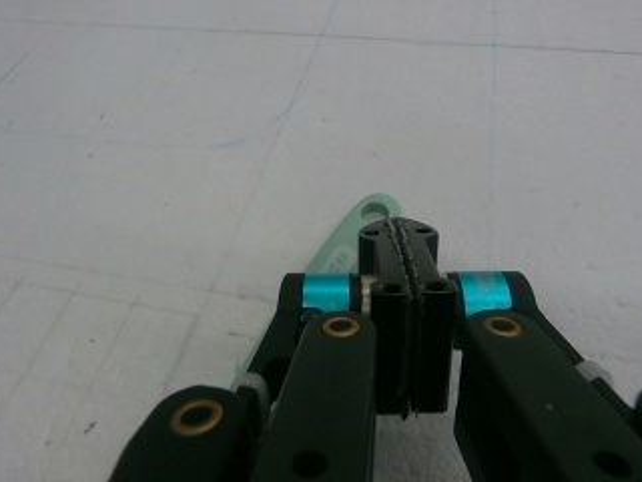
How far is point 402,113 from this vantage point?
0.528 feet

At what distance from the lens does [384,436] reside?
3.81 inches

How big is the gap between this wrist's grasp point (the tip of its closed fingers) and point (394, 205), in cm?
3.1

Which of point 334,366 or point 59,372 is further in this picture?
point 59,372

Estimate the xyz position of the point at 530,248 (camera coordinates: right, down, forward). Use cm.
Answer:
(6.1, 0.2, 12.3)

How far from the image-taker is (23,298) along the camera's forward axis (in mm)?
135

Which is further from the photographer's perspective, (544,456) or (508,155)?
(508,155)

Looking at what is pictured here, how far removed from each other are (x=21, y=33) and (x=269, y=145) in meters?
0.160

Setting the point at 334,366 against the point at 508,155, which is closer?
the point at 334,366

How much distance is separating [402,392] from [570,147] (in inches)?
4.38

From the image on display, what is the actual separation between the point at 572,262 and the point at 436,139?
0.061m

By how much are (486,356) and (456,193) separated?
0.084 metres

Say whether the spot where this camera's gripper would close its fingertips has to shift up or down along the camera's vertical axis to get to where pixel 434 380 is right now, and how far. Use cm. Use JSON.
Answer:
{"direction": "down", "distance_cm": 1.9}

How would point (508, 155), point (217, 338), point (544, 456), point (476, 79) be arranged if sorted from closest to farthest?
point (544, 456), point (217, 338), point (508, 155), point (476, 79)

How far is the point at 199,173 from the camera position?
0.155 metres

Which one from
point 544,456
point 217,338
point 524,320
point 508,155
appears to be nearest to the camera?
point 544,456

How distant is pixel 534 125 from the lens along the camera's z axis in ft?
0.491

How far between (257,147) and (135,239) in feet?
0.171

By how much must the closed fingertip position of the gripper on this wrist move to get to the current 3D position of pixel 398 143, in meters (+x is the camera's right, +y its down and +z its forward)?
(0.011, -0.041, 0.041)

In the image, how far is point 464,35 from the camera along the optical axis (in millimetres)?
184

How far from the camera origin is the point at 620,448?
0.149 feet

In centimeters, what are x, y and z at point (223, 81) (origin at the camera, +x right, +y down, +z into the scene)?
(-4.0, -6.6, 18.4)

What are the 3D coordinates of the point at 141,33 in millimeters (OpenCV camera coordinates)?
(-85, -99, 212)

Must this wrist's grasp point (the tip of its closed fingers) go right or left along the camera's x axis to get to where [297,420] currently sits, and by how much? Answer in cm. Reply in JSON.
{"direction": "left", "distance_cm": 1.9}

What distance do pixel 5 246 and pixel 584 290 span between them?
6.99 inches

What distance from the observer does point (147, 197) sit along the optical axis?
0.152m

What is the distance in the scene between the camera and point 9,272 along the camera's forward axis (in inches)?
5.56
